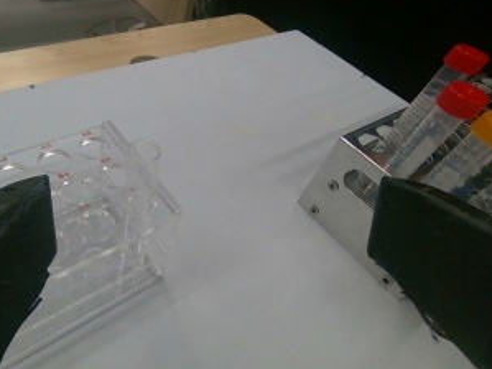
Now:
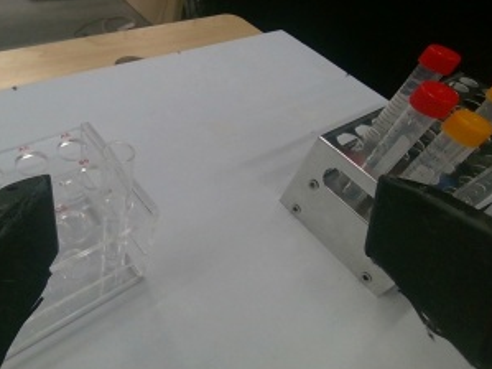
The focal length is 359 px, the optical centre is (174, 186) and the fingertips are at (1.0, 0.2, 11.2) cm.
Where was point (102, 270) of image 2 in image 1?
[121, 270]
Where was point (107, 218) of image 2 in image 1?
[130, 217]
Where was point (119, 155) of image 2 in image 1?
[143, 154]
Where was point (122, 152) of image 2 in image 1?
[147, 150]
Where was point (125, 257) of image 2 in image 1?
[145, 257]
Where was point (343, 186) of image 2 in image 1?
[363, 188]
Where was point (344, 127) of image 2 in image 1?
[365, 128]
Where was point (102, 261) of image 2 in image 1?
[122, 260]
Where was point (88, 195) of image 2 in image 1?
[107, 193]
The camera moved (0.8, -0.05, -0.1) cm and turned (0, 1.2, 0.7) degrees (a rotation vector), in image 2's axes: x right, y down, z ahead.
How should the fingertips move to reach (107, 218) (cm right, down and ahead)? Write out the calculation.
Same point in image 1: (130, 217)
Lens distortion: small
Without the rotation = (130, 217) rotated by (0, -1.2, -0.7) degrees = (123, 218)
Parallax in x = 123 - 107 = 16 px
Pixels from centre = 123 - 174 = -51 px
Depth = (focal length · move right - pixels from centre · move ahead) / parallax = (359 · 0.8 - (-51) · (-0.1)) / 16 = (287.2 - 5.1) / 16 = 282.1 / 16 = 17.6 cm
Right of the camera = (x - centre x) · depth / focal length = (107 - 174) · 17.6 / 359 = -3.3 cm
Down from the camera = (y - centre y) · depth / focal length = (218 - 186) · 17.6 / 359 = 1.6 cm
Offset = (right, down, depth) - fingertips = (-3.3, 1.6, 17.6) - (1.0, 0.2, 11.2) = (-4.3, 1.4, 6.4) cm
Would the fingertips close on that exact spot? no
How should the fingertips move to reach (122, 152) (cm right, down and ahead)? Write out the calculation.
Same point in image 1: (147, 150)
Lens distortion: small
Without the rotation = (147, 150) rotated by (0, -1.2, -0.7) degrees = (139, 150)
Parallax in x = 139 - 122 = 17 px
Pixels from centre = 139 - 174 = -35 px
Depth = (focal length · move right - pixels from centre · move ahead) / parallax = (359 · 0.8 - (-35) · (-0.1)) / 17 = (287.2 - 3.5) / 17 = 283.7 / 17 = 16.7 cm
Right of the camera = (x - centre x) · depth / focal length = (122 - 174) · 16.7 / 359 = -2.4 cm
Down from the camera = (y - centre y) · depth / focal length = (152 - 186) · 16.7 / 359 = -1.6 cm
Offset = (right, down, depth) - fingertips = (-2.4, -1.6, 16.7) - (1.0, 0.2, 11.2) = (-3.4, -1.8, 5.5) cm
Would the fingertips close on that exact spot? no
